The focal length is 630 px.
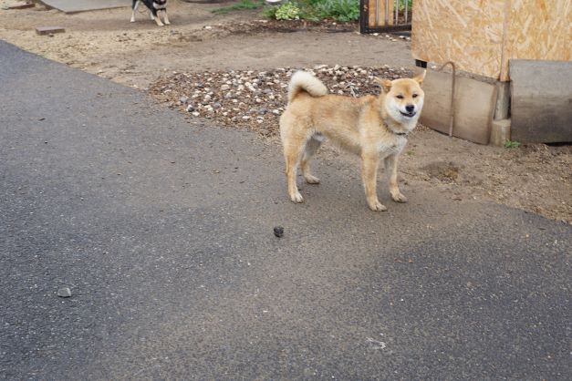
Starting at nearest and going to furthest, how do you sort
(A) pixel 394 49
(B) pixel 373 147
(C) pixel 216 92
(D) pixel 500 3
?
(B) pixel 373 147 → (D) pixel 500 3 → (C) pixel 216 92 → (A) pixel 394 49

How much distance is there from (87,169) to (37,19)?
881 cm

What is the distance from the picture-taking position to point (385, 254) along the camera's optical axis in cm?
474

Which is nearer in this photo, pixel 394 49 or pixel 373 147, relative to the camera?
pixel 373 147

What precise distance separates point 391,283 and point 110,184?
9.94 feet

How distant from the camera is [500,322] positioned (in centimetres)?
395

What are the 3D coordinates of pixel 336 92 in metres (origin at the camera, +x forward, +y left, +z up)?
(8.10, -0.65, 1.26)

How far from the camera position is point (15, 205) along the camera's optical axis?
5.62 m

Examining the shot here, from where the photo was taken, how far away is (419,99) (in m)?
5.18

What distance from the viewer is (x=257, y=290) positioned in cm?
430

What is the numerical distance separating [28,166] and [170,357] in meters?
3.65

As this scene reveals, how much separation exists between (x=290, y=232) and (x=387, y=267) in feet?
2.95

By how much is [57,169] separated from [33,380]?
10.8 ft

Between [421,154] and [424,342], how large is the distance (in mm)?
3200

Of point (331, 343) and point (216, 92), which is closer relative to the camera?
point (331, 343)

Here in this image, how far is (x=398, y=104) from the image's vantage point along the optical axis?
5.12 metres

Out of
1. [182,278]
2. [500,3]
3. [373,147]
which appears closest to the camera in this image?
[182,278]

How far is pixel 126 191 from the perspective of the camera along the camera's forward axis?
19.3 feet

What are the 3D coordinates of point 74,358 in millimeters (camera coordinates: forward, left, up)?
(3666, 1235, -982)

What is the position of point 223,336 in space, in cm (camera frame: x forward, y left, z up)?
(383, 38, -89)

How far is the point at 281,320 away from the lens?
157 inches

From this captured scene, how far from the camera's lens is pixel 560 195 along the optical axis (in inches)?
222

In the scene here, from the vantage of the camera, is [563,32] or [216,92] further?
[216,92]
